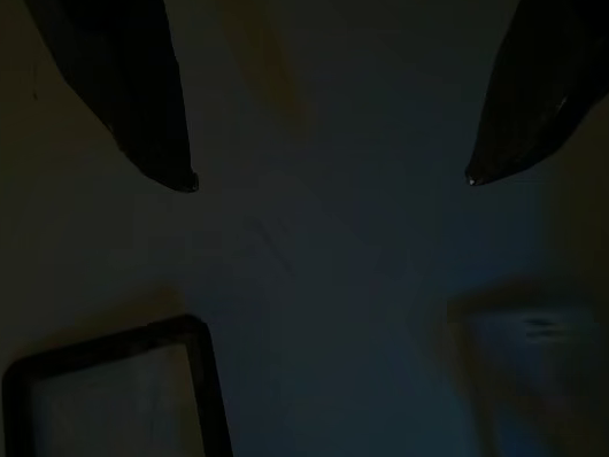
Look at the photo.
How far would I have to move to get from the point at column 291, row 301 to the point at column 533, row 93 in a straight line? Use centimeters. approximately 10.1 cm
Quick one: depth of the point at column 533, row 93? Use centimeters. approximately 8.3 cm
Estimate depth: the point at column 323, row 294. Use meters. approximately 0.160 m
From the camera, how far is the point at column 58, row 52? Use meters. approximately 0.067 m
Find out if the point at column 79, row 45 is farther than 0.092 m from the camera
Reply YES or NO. NO
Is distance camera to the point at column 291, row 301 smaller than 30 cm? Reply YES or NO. YES
